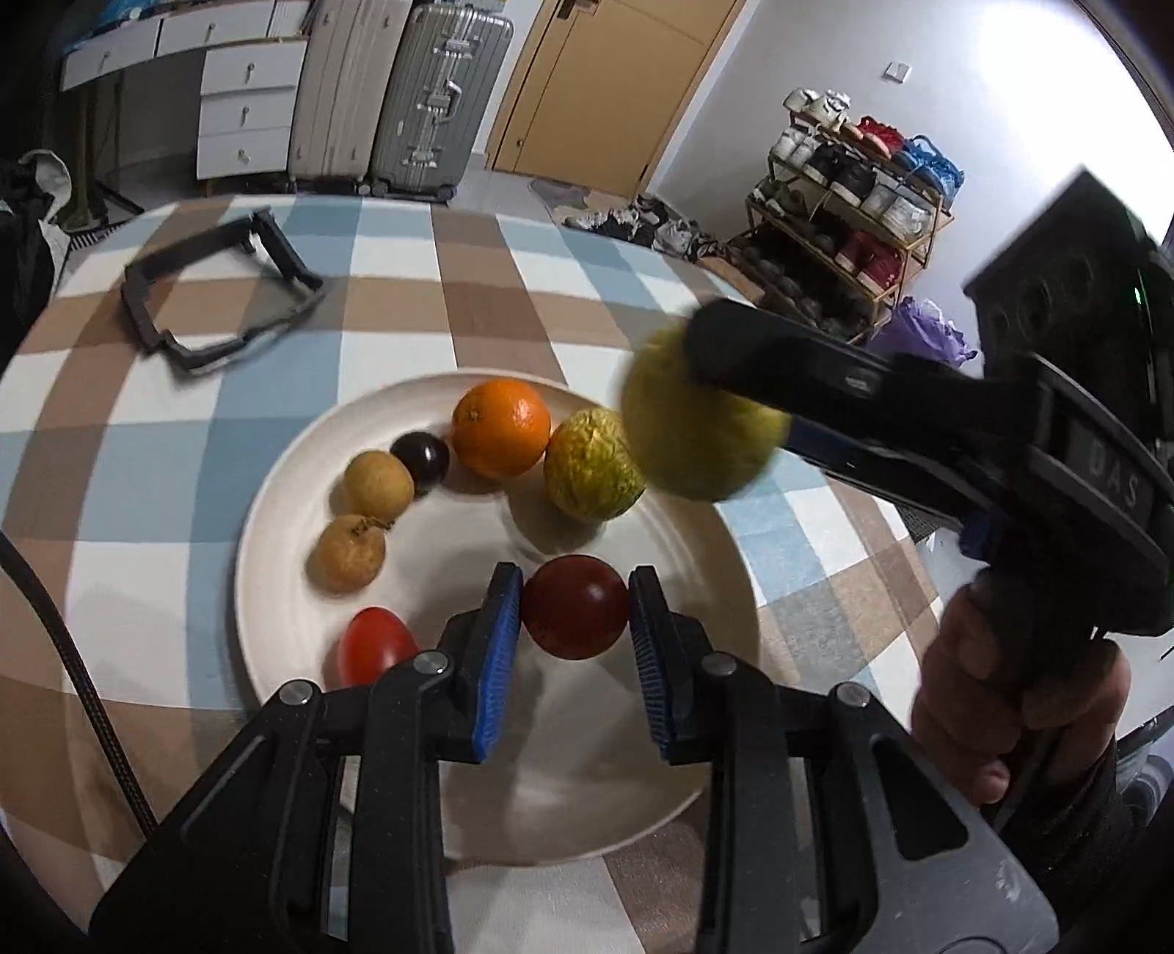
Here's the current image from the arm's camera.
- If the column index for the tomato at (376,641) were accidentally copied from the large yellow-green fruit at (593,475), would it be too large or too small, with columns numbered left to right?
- Too large.
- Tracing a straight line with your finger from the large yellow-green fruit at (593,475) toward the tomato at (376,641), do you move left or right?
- Left.
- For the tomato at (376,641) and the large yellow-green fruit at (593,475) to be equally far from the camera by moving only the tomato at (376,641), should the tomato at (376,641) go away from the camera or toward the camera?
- Away from the camera.
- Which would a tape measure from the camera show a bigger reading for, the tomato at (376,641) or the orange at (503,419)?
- The orange.
